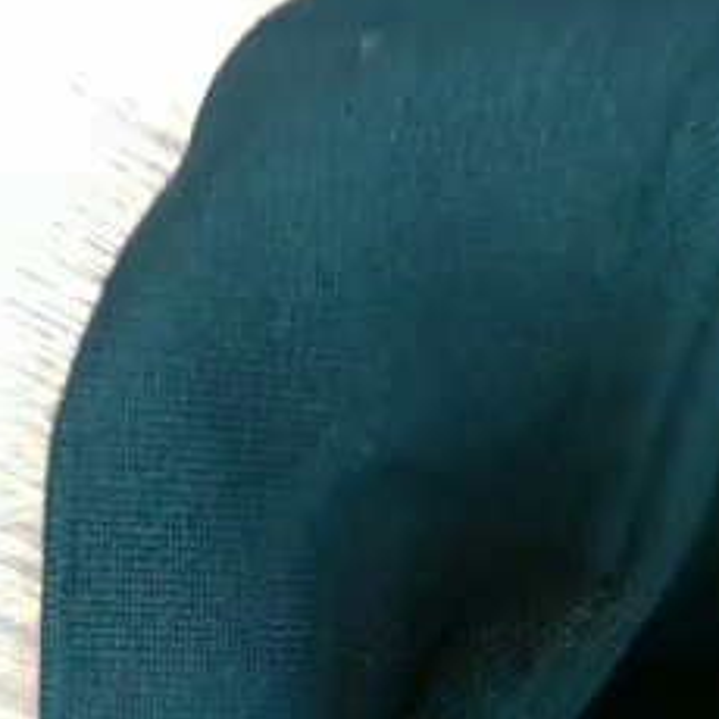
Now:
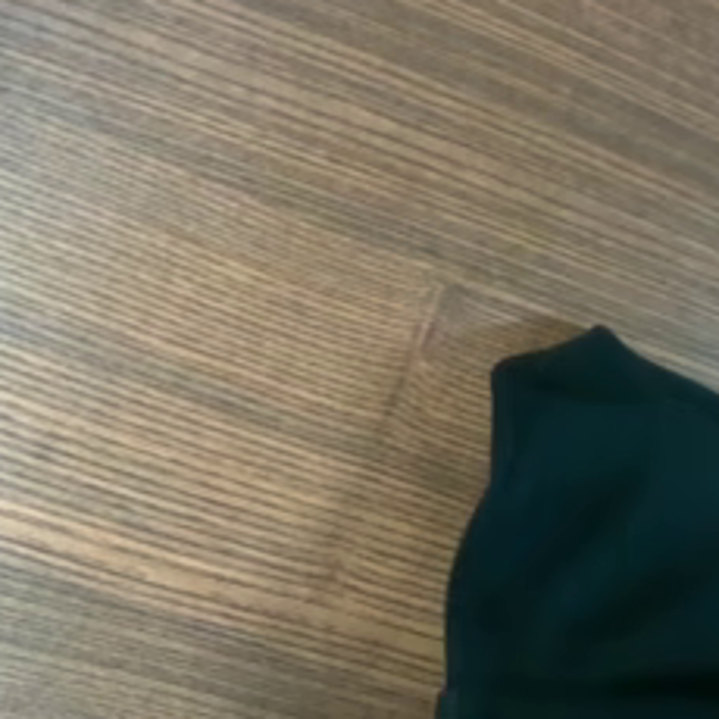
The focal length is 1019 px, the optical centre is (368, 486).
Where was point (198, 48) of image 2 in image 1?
out of view
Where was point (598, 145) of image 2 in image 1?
out of view
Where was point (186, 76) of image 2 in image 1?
out of view
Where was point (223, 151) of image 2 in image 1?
out of view
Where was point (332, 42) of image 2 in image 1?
out of view
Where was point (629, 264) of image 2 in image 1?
out of view
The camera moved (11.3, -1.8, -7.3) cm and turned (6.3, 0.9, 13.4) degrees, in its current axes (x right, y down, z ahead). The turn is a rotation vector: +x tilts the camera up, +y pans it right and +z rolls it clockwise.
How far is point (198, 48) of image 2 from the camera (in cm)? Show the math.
In image 1: out of view, so can't triangulate
Depth ≈ 23.8 cm
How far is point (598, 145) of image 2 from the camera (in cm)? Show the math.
In image 1: out of view, so can't triangulate
Depth ≈ 26.4 cm
